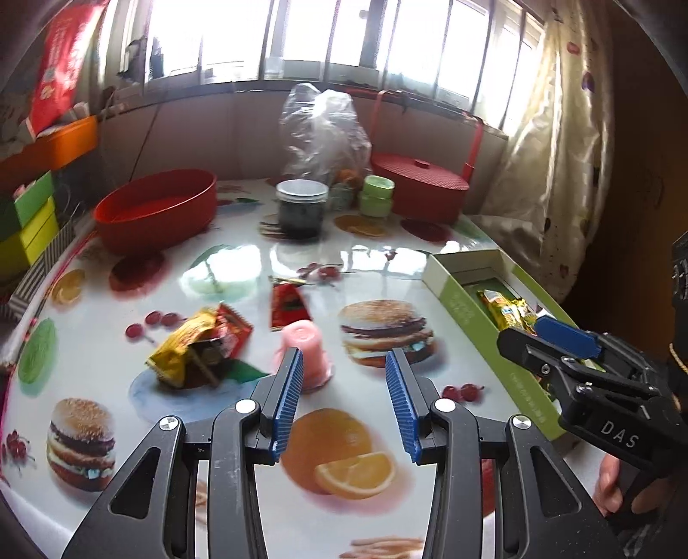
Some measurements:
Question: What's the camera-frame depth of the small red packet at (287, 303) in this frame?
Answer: About 0.242 m.

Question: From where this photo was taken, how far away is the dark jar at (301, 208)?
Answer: About 0.338 m.

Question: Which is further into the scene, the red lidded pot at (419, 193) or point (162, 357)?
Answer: The red lidded pot at (419, 193).

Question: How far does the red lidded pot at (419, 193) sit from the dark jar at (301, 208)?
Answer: About 0.217 m.

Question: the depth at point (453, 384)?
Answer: About 0.209 m.

